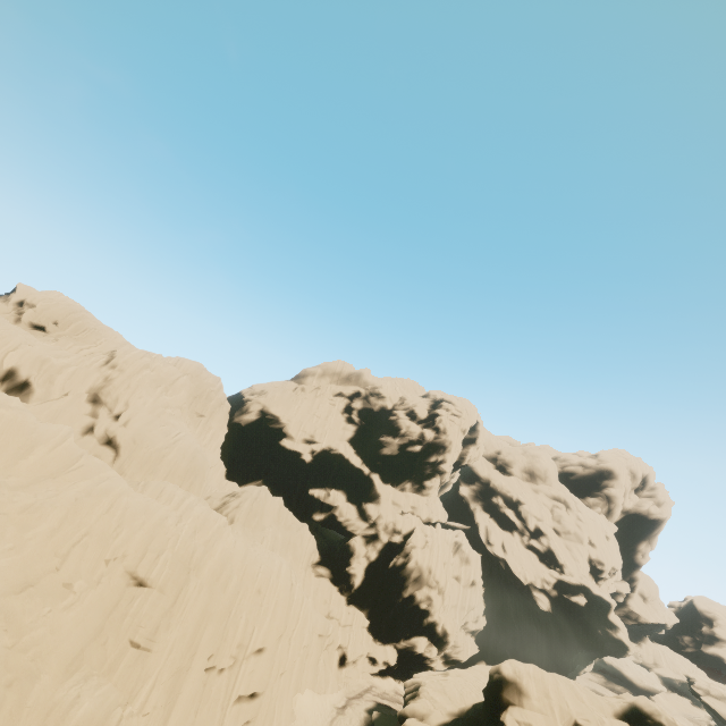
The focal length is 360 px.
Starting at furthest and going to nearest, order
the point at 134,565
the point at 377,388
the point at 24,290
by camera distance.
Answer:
the point at 377,388, the point at 24,290, the point at 134,565

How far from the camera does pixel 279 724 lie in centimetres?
2731

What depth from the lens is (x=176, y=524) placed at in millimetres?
25344

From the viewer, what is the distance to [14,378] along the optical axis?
31.2m

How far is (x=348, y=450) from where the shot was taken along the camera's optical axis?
53.8 metres

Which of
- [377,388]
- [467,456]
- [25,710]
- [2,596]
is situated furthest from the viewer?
[377,388]

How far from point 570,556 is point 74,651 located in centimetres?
6332

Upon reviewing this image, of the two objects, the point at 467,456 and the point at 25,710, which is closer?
the point at 25,710

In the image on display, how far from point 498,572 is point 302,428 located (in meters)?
37.6

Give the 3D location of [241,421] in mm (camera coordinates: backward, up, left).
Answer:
(-54375, -8751, 18267)

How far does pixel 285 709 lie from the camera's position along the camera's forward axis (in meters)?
28.5

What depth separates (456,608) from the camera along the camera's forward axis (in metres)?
48.8

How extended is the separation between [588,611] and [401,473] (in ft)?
102

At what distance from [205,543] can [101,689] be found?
10149mm

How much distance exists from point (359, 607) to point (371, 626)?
3.29 meters

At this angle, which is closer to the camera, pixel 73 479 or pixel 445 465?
pixel 73 479

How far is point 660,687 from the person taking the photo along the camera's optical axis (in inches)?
2670

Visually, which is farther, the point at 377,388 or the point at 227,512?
the point at 377,388

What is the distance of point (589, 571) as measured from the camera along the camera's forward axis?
193 ft

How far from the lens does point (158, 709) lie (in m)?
18.0

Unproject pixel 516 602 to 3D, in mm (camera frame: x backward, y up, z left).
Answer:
(-53562, -35401, -22680)

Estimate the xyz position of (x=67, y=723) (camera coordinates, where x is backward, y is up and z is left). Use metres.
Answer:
(-13.94, -13.83, 11.35)

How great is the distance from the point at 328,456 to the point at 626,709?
1547 inches
